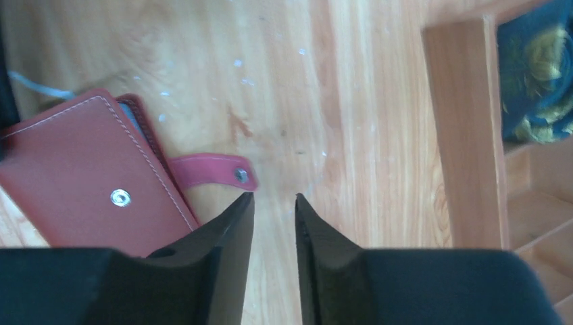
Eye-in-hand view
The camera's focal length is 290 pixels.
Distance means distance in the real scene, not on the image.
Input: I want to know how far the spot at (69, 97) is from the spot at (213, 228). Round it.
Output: The spot at (213, 228) lies at a distance from the spot at (69, 97) of about 12cm.
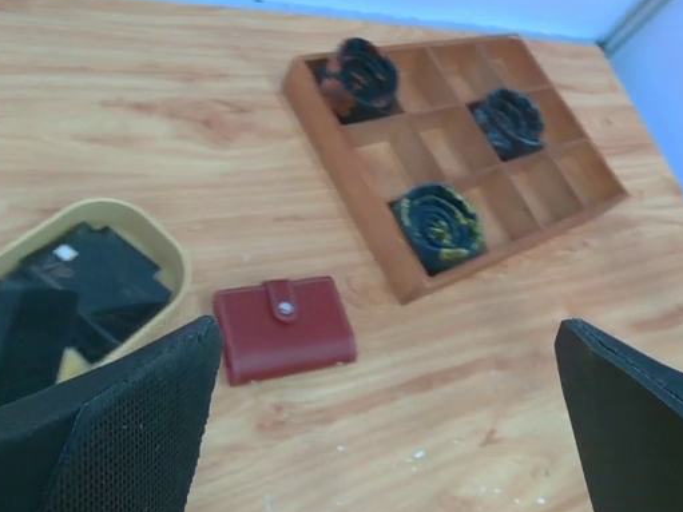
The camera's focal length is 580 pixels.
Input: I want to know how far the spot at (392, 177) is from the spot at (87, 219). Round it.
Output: The spot at (87, 219) lies at a distance from the spot at (392, 177) of about 29cm.
